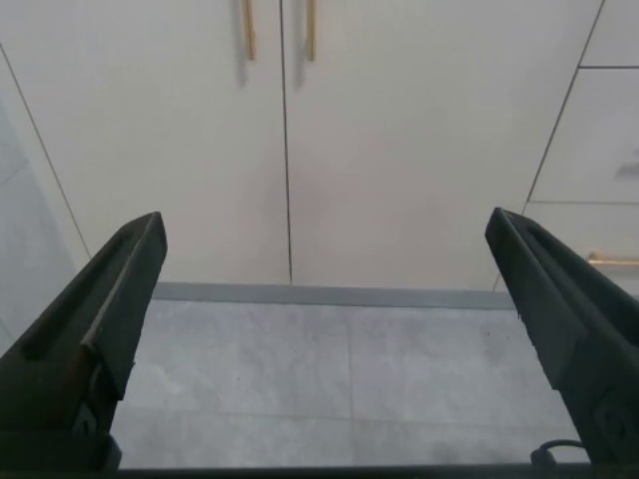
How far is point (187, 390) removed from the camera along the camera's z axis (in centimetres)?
87.9

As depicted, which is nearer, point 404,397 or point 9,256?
point 9,256

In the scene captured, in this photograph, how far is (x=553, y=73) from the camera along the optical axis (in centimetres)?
64.4

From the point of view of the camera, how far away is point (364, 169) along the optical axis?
75.1 cm

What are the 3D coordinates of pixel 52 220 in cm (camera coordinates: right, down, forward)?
(-51.2, -3.7, 80.2)

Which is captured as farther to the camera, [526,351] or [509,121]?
[526,351]

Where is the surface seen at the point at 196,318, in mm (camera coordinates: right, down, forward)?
(-295, 189, 1022)

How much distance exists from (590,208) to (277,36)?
2.060ft

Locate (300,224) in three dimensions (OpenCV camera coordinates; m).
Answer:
(-0.038, -0.030, 0.834)

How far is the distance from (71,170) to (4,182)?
0.106 meters

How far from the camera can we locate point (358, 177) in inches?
29.99

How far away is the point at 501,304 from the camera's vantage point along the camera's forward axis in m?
1.052

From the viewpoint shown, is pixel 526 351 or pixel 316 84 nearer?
pixel 316 84

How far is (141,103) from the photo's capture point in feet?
2.185

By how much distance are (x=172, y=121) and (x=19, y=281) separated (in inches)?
15.10

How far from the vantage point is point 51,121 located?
0.681 m

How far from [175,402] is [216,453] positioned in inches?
5.55

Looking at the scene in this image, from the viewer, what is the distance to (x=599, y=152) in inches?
28.70

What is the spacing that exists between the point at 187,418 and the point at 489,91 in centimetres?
78.9

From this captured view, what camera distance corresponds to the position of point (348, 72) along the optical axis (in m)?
0.639

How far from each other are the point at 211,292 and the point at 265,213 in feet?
1.064
